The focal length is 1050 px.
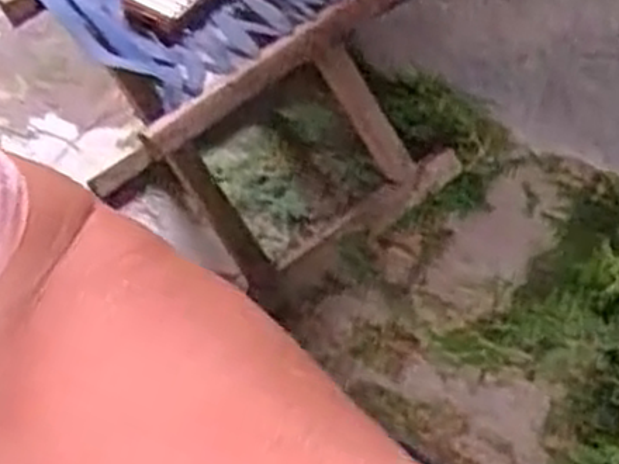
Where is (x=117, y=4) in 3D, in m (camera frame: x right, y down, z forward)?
(-0.140, -0.166, 0.761)

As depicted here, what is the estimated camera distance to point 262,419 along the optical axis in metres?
0.27

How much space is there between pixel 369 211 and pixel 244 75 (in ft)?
0.81

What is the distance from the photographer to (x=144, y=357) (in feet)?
0.92

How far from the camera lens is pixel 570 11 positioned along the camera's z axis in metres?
0.83

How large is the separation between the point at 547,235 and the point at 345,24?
29.5 centimetres

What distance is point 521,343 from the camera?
2.777 ft

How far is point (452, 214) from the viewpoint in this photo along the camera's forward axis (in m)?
0.91

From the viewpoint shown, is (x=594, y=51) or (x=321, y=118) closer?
(x=594, y=51)

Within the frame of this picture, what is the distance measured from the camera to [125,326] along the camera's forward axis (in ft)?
0.94

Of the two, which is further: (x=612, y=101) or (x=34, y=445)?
(x=612, y=101)

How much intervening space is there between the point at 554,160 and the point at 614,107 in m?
0.08

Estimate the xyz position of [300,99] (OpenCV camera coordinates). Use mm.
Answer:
(-9, -123, 974)

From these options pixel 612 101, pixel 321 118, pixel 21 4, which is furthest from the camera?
pixel 321 118

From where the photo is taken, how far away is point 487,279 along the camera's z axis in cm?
88.4

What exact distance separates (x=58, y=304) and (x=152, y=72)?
453 millimetres

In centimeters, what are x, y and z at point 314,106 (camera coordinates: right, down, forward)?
(0.4, -11.6, 96.7)

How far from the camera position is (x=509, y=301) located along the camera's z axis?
86.8 cm

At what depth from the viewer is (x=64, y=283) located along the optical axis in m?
0.29

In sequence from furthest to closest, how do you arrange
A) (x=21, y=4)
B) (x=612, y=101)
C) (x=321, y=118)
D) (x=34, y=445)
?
(x=321, y=118) > (x=612, y=101) > (x=21, y=4) > (x=34, y=445)

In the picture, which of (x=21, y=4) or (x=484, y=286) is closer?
(x=21, y=4)

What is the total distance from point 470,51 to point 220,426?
70.0cm

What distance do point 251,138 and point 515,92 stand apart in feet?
0.81
